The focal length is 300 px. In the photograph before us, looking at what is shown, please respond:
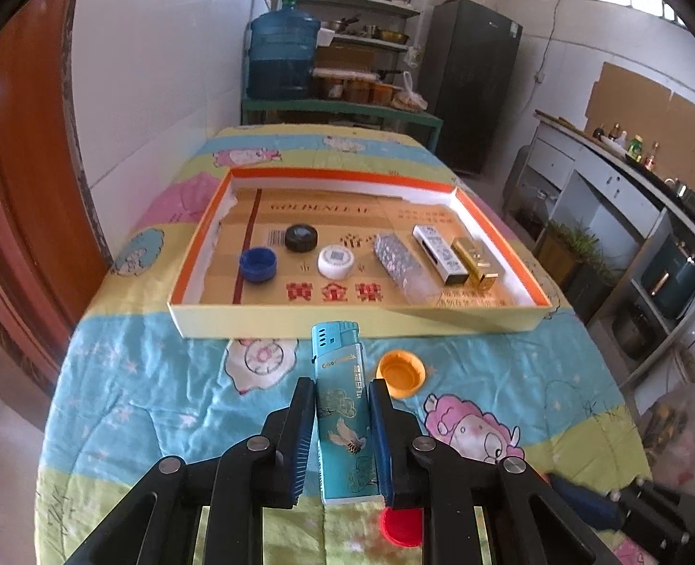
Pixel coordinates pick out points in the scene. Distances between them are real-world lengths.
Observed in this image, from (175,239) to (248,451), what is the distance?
25.3 cm

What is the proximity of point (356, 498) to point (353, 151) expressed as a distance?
547 millimetres

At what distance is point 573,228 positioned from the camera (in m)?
1.19

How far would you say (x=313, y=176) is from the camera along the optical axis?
347 mm

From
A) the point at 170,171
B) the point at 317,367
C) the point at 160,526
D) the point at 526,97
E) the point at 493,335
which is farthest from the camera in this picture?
the point at 526,97

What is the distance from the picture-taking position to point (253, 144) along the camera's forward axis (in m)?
0.51

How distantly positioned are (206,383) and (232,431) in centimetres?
3.6

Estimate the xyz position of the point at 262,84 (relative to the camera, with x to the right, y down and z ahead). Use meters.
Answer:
(-0.320, -0.779, 0.930)

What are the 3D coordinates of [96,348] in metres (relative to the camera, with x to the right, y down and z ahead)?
(-0.186, 0.043, 0.157)

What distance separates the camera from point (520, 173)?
1.53 metres

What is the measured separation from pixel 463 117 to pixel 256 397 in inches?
94.29

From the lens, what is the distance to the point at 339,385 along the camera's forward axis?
118 millimetres

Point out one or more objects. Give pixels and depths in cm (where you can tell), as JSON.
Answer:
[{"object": "blue cap", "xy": [259, 264], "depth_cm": 22.7}, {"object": "black cap", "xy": [302, 237], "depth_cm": 25.8}, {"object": "teal lighter", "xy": [345, 404], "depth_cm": 11.3}, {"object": "white cap", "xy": [336, 262], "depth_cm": 23.9}, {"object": "shallow cardboard box", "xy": [364, 320]}]

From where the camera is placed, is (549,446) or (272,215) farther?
(272,215)

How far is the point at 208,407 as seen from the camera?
0.486 ft

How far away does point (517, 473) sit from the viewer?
0.06 meters

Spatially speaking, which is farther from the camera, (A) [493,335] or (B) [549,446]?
(A) [493,335]

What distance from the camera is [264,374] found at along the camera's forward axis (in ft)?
0.56
